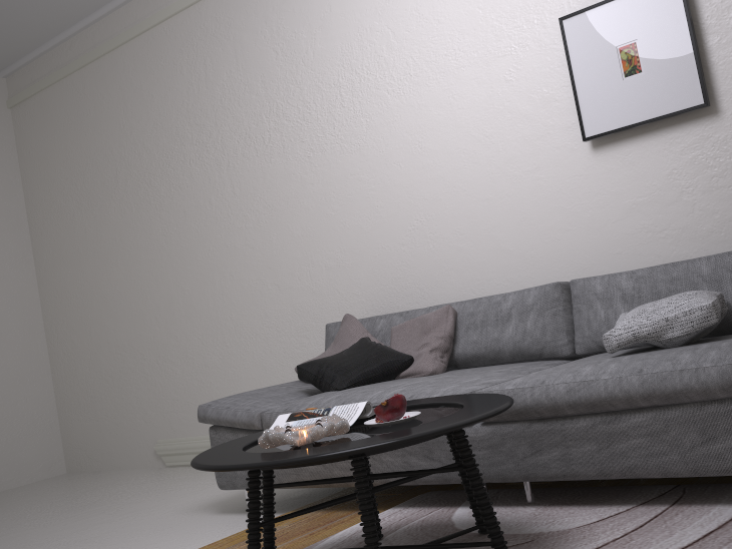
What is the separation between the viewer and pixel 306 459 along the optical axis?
216 centimetres

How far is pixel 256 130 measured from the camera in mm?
5386

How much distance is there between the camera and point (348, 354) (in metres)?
4.09

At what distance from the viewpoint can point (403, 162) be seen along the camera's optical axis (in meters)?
4.67

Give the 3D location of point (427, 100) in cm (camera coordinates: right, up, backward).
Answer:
(32, 90, -454)

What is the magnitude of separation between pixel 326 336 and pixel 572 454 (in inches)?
81.1

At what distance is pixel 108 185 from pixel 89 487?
81.8 inches

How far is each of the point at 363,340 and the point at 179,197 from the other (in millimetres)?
2233

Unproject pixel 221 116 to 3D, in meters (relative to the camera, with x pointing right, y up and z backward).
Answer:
(-0.91, 0.99, -5.58)

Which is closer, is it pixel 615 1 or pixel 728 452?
pixel 728 452

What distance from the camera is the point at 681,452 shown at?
2.63m

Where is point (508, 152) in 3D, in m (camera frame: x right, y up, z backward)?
(0.69, 0.59, -4.25)

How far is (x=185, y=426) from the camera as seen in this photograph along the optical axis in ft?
19.9

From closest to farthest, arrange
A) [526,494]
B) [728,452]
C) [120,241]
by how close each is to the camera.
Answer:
[728,452], [526,494], [120,241]

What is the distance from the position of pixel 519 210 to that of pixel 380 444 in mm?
2309

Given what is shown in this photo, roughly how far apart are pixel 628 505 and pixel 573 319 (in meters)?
1.10

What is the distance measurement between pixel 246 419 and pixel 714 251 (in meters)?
2.11

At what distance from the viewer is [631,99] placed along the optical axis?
376 cm

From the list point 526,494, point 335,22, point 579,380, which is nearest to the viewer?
point 579,380

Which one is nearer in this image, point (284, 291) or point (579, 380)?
point (579, 380)

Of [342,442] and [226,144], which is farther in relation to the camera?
[226,144]

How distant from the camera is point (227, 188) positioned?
220 inches

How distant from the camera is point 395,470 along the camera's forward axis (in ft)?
11.0
